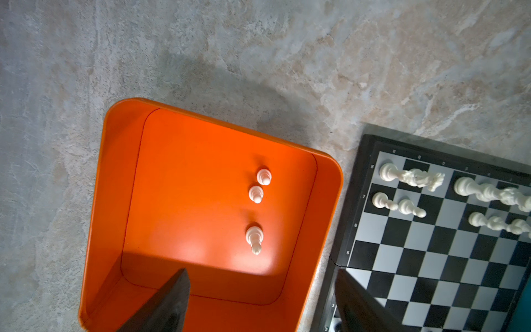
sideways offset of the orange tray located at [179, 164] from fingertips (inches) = left 3.2
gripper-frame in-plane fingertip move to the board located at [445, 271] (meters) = right 0.233; down 0.122
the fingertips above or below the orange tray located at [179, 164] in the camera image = below
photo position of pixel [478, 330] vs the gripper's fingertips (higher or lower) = lower
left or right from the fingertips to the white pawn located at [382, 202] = right
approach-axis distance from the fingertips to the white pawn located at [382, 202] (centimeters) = 9.9
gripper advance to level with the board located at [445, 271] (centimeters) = 9.2
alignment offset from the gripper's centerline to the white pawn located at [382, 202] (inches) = right 5.1; down 1.1
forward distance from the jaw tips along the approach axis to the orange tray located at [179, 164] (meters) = 0.114
